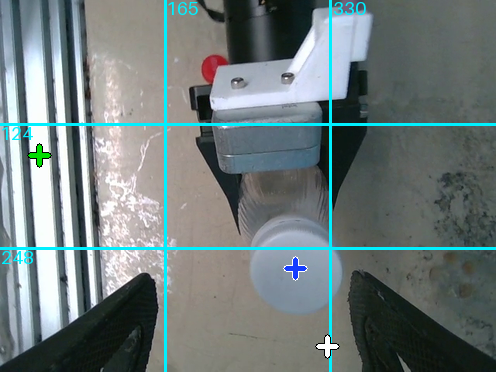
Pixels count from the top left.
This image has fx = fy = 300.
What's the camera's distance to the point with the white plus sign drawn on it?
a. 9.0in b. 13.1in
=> b. 13.1in
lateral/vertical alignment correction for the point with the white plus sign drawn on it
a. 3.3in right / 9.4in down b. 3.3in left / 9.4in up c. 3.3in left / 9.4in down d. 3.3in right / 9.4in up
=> a. 3.3in right / 9.4in down
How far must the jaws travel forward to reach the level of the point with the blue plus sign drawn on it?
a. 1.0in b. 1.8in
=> a. 1.0in
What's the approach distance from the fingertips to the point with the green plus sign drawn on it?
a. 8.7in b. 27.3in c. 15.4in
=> a. 8.7in
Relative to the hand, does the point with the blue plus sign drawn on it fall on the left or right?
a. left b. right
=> b. right
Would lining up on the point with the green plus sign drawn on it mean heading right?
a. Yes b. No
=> b. No
